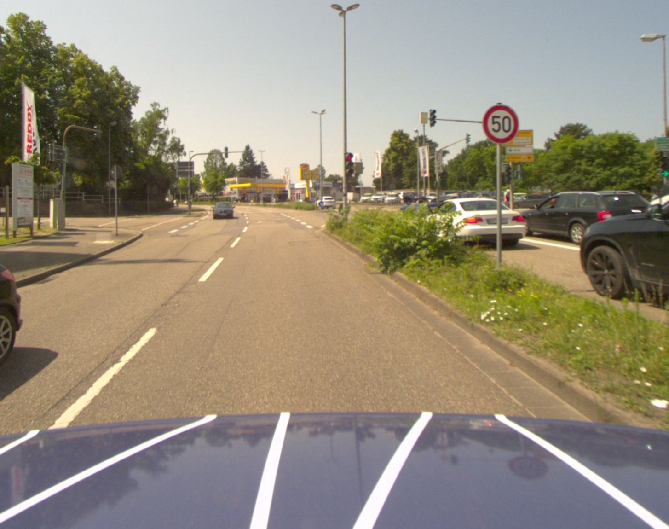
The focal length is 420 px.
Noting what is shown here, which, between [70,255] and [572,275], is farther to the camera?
[70,255]

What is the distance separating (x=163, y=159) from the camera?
175 ft

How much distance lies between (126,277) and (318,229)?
1260 cm

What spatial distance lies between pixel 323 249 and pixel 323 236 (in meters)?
4.06

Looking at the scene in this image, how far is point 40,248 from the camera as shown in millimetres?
13188

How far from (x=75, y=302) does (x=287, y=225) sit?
17.4 m

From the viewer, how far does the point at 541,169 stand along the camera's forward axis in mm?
55154

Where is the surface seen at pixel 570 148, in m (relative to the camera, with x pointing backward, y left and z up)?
(-53.64, -28.53, 14.50)

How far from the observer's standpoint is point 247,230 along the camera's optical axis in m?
21.7

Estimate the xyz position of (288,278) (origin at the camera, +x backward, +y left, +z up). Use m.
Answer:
(-8.78, 1.01, -0.26)

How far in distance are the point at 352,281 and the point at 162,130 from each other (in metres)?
56.1

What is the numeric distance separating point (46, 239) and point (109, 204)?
33.8m

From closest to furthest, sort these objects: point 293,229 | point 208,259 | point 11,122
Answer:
point 208,259
point 293,229
point 11,122

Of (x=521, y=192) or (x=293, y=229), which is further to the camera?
(x=521, y=192)

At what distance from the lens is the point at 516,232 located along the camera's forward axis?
11238 mm

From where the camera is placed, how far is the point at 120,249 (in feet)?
45.3

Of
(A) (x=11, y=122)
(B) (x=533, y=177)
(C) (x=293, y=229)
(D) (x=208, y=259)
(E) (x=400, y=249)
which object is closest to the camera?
(E) (x=400, y=249)

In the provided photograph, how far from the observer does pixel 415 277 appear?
7742 millimetres

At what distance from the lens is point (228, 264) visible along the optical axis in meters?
10.7

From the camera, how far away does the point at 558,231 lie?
12.8 m

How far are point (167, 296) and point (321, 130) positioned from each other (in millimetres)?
37228

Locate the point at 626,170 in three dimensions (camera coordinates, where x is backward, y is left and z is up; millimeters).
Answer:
(-51146, -32955, 11027)

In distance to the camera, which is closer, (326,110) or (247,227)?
(247,227)
